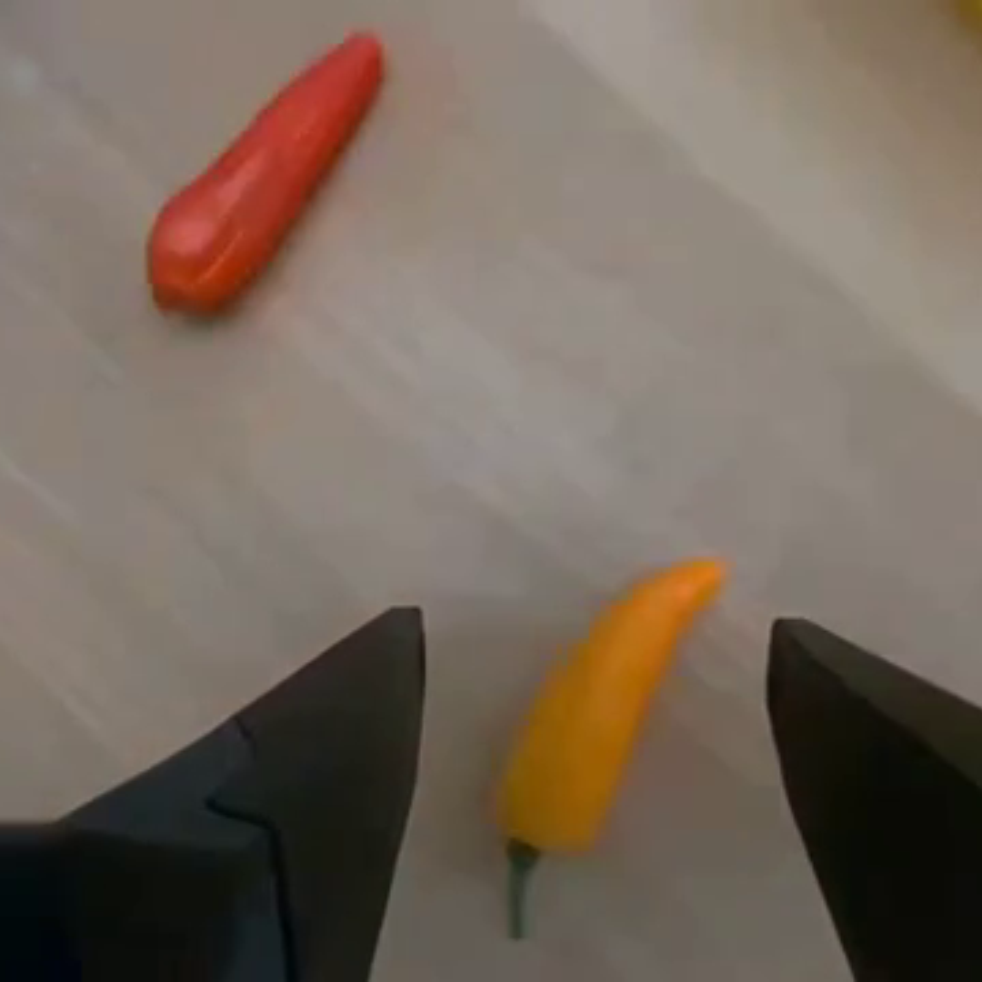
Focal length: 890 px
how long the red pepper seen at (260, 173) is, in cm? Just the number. 5.4
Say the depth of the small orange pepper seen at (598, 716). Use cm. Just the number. 13.1
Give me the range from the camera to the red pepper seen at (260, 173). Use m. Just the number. 0.141
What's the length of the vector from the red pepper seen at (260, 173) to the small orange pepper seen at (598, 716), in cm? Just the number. 10.0
